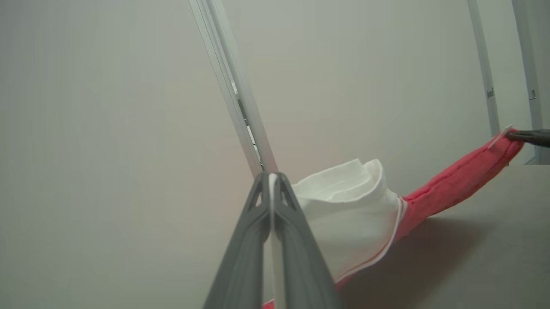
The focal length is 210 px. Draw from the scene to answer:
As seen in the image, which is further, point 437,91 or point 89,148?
point 437,91

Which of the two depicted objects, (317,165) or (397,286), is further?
(317,165)

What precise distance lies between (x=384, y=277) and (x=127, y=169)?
0.56 m

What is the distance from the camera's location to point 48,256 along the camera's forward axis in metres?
0.44

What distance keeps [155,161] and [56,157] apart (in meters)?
0.20

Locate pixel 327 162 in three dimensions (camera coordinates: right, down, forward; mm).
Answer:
(156, 0, 633)

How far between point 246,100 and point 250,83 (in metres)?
0.05

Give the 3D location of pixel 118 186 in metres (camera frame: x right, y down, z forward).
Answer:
(-0.359, 0.056, 0.479)

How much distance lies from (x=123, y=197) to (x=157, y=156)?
0.12m

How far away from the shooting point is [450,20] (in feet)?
2.39

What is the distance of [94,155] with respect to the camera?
0.46 m

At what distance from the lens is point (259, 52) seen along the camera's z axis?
0.56 meters

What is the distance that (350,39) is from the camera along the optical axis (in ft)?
2.07

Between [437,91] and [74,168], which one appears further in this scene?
[437,91]

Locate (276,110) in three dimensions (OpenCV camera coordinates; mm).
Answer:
(3, -143, 585)

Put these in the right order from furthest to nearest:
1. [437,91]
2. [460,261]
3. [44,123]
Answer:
[437,91], [44,123], [460,261]

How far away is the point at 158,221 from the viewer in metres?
0.51

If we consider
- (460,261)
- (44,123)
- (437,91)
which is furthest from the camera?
(437,91)

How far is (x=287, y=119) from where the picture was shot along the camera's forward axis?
59.5 centimetres

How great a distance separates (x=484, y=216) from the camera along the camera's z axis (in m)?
0.38

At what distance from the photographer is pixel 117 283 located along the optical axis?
48.5cm

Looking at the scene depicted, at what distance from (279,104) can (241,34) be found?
0.20 meters

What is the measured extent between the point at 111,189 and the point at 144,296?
10.86 inches
